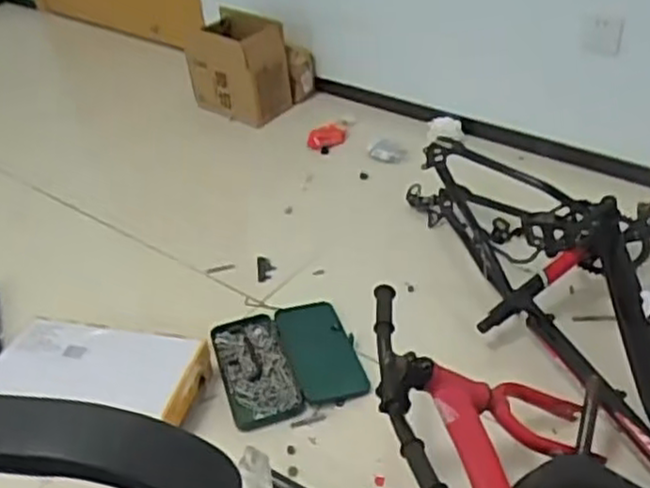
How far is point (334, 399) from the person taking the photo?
1275 mm

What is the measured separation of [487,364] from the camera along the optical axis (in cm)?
140.1

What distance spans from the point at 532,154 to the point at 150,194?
908mm

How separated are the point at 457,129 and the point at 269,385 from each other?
905mm

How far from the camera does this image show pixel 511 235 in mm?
1570

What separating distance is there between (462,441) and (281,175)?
0.946 meters

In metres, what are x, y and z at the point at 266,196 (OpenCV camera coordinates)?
(-0.139, -0.113, 1.762)

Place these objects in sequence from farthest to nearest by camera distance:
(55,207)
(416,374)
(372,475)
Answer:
1. (55,207)
2. (372,475)
3. (416,374)

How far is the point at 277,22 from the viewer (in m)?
1.966

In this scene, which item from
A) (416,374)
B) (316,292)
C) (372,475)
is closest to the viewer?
(416,374)

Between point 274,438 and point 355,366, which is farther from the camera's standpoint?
point 355,366

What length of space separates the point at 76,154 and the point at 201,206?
1.297 feet

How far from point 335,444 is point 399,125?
0.979m

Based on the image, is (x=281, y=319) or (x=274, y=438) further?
(x=281, y=319)

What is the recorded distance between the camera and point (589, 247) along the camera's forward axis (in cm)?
136.4

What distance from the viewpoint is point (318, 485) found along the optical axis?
45.01 inches

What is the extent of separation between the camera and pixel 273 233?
166.5 cm

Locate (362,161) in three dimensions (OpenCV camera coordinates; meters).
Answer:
(0.096, -0.210, 1.884)

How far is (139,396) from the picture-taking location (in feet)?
4.310

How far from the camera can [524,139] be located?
1825 millimetres

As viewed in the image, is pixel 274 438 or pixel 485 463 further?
pixel 274 438

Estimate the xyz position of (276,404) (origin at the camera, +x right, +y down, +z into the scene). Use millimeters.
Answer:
(-84, 276, 1270)

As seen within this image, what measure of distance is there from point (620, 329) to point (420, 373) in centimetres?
54.7
